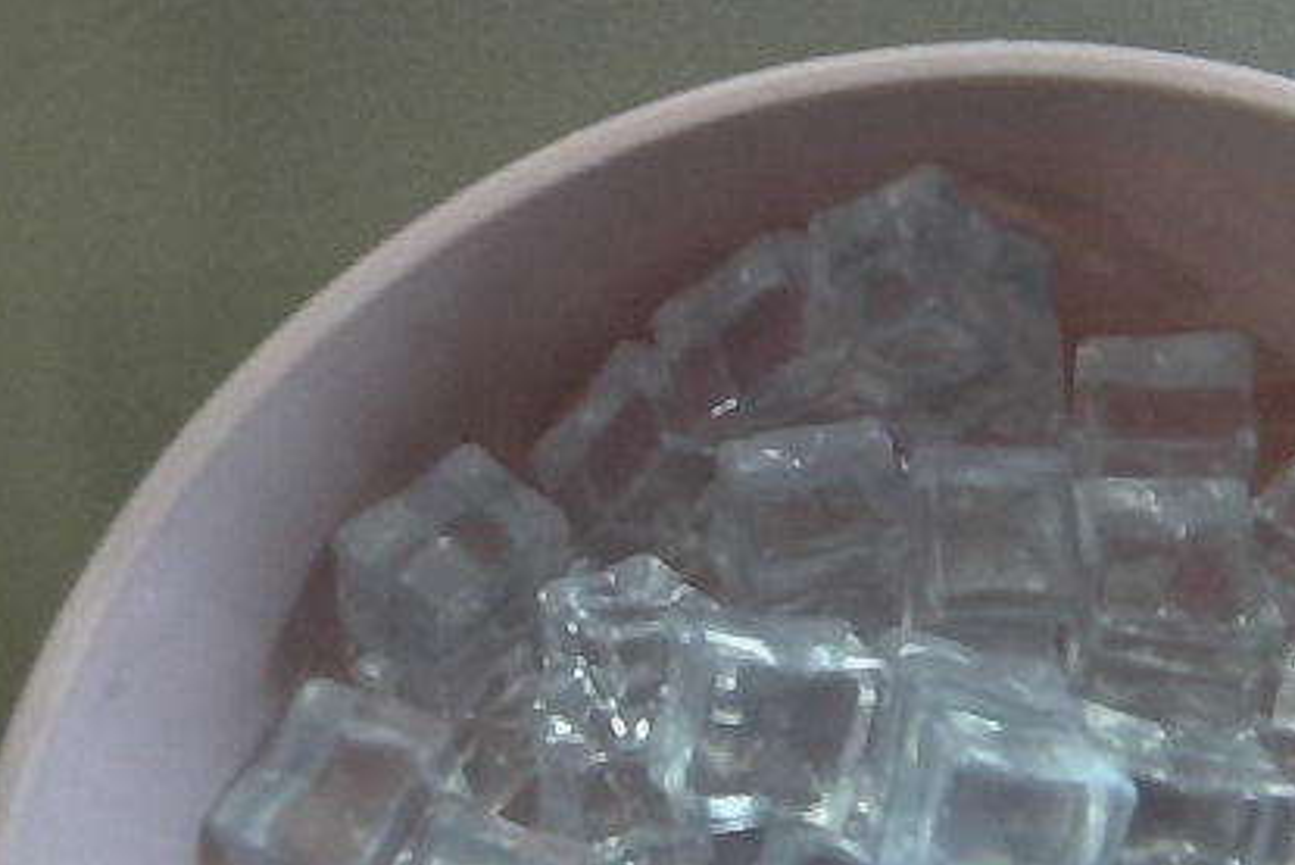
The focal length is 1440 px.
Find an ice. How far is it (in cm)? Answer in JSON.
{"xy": [322, 816], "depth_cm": 18.2}
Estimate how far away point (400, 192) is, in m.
0.234
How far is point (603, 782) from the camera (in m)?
0.181
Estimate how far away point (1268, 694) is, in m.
0.177
